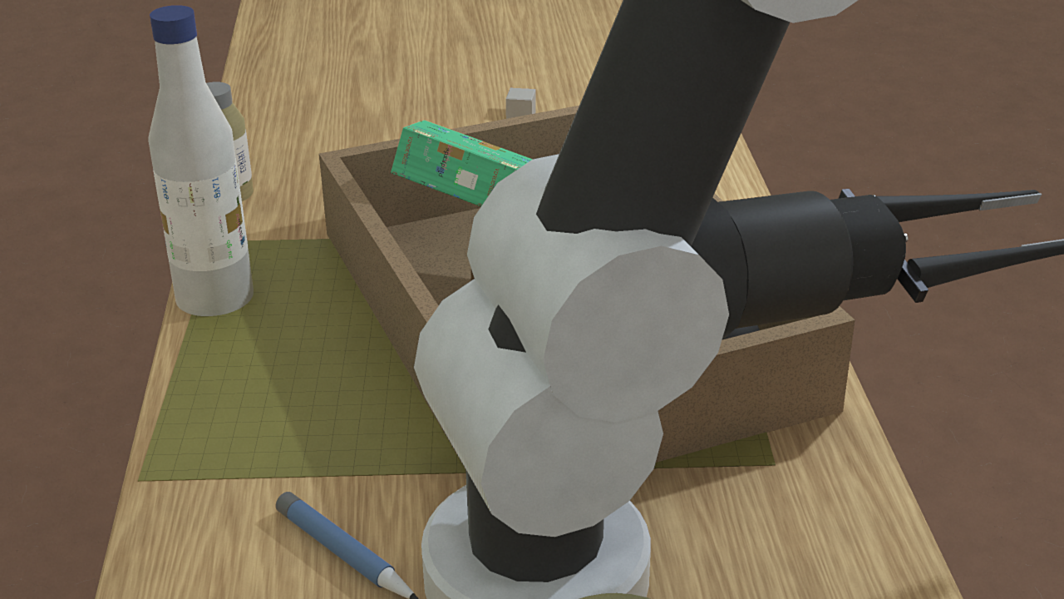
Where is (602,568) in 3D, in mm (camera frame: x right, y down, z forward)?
(39, 151, 805)

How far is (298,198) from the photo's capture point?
1254 millimetres

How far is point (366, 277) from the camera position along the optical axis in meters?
1.09

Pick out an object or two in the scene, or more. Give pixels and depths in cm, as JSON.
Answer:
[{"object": "cube", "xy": [520, 102], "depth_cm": 136.7}, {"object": "bottle", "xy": [196, 176], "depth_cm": 103.1}]

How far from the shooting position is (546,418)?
71.3 centimetres

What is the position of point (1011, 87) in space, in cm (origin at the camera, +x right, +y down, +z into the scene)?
(105.9, -46.8, 317.3)

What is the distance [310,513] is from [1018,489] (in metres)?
1.41

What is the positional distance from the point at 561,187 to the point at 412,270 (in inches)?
12.24

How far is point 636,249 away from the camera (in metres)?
0.68

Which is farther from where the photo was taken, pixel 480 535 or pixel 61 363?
pixel 61 363

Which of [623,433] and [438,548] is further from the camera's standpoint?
[438,548]

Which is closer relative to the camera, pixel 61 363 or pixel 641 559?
pixel 641 559

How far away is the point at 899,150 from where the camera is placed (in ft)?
9.57

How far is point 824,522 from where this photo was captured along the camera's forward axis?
88.8 cm

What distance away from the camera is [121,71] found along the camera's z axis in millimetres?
3307

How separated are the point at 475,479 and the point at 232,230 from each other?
0.41 m

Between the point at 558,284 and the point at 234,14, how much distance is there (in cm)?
309.1

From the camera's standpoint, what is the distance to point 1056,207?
2.71 meters
